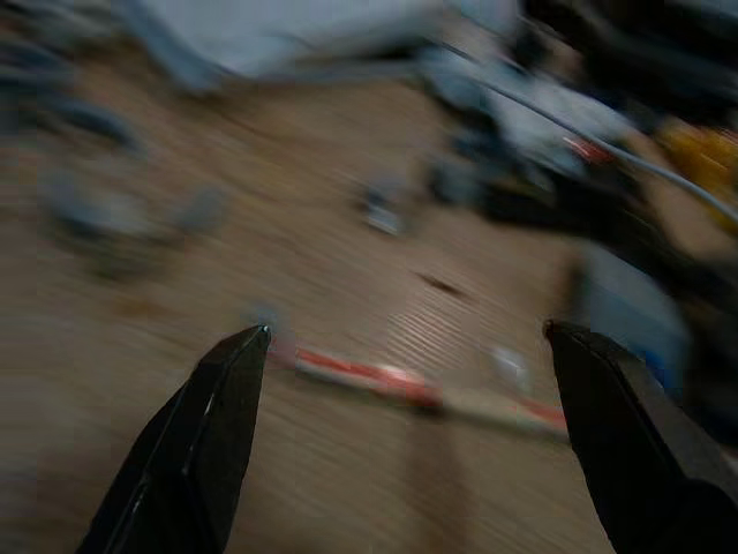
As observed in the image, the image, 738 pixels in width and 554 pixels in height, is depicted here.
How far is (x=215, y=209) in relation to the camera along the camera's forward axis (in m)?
0.207

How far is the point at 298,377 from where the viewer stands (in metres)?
0.152

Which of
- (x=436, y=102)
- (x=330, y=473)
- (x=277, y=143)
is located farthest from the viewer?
(x=436, y=102)

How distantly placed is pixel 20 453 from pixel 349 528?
0.276 feet

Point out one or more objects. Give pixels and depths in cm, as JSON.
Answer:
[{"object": "thin red-and-white stick", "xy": [381, 379], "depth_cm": 16.2}]

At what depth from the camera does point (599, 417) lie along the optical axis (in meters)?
0.085

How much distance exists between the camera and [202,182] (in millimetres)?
218

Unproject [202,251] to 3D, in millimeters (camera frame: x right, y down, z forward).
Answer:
(-66, -8, 185)

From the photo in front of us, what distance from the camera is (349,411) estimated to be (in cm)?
14.9

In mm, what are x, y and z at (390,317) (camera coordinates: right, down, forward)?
(9, 18, 187)

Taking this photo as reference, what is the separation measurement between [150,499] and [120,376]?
0.278 feet

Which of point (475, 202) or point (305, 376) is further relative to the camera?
point (475, 202)

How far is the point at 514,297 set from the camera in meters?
0.220

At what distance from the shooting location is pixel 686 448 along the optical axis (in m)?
0.066

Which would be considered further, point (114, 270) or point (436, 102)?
point (436, 102)

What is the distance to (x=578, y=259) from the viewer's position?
0.873ft

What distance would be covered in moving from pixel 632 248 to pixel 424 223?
0.131m

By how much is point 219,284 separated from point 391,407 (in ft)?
0.255
